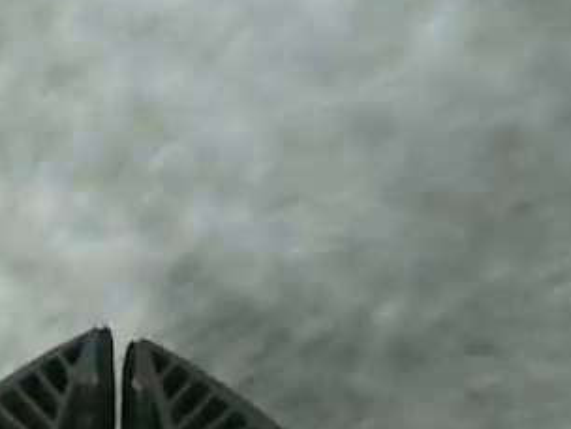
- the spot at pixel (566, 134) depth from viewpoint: 16.4 centimetres
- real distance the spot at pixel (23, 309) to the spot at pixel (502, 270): 8.5 centimetres
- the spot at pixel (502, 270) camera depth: 15.7 centimetres
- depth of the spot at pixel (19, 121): 15.1 centimetres
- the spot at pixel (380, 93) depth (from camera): 16.1 centimetres
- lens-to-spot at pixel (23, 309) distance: 14.4 centimetres
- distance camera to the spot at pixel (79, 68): 15.4 centimetres
